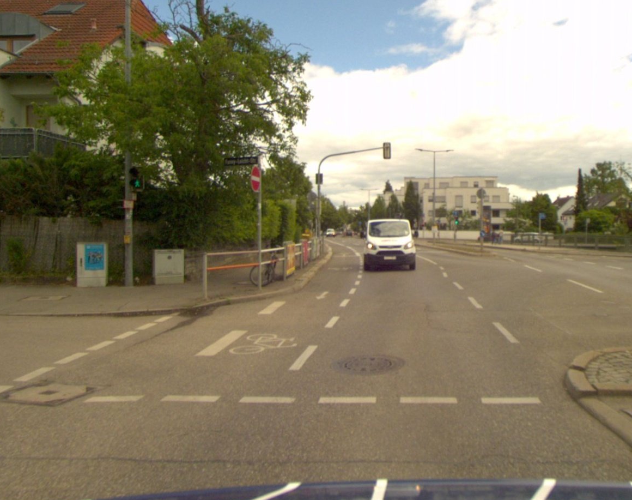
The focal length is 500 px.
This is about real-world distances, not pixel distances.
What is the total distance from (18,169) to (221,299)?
6.27 meters

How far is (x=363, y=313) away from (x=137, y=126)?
22.8 feet

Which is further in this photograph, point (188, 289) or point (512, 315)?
point (188, 289)

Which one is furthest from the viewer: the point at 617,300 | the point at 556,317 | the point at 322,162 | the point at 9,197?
the point at 322,162

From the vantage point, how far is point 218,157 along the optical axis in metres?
13.8

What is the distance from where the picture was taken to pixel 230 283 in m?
14.4

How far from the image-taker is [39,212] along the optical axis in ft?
44.5

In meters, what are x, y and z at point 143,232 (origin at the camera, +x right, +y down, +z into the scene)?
(-4.27, -0.47, 13.46)

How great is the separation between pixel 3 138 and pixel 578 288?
15.9m

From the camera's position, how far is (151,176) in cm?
1315

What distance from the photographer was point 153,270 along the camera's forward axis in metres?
13.0

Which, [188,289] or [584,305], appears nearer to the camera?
[584,305]

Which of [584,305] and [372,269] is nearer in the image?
[584,305]

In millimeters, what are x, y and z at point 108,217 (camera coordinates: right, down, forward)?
(-5352, -897, 14074)

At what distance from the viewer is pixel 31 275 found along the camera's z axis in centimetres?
1307

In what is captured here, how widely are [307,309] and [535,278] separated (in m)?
7.34

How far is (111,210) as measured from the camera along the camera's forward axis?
13866 millimetres

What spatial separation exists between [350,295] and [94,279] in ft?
19.8

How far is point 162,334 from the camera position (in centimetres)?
847

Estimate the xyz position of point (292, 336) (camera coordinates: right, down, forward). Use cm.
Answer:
(-28, 135, 794)

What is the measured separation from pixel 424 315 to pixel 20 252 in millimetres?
9982

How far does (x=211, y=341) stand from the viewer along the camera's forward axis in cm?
790

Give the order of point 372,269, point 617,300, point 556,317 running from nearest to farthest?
point 556,317, point 617,300, point 372,269
